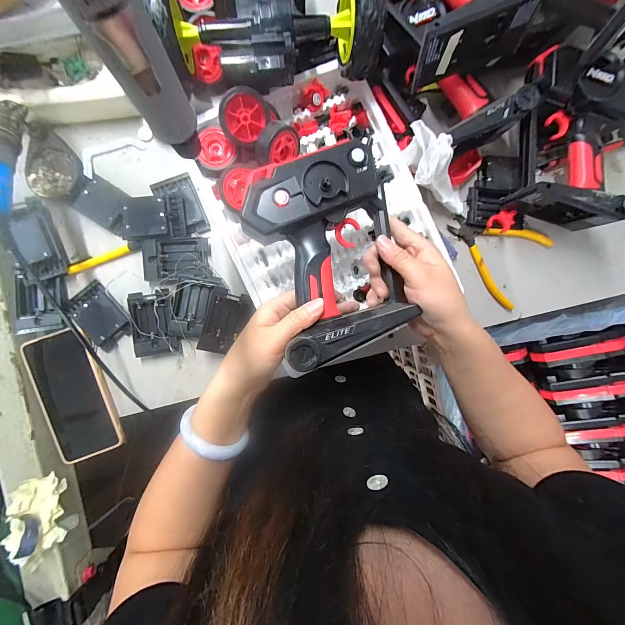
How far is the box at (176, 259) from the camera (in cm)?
38.3
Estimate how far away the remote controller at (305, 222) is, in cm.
28.3
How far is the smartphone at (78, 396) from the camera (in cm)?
37.0
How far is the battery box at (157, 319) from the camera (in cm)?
38.3
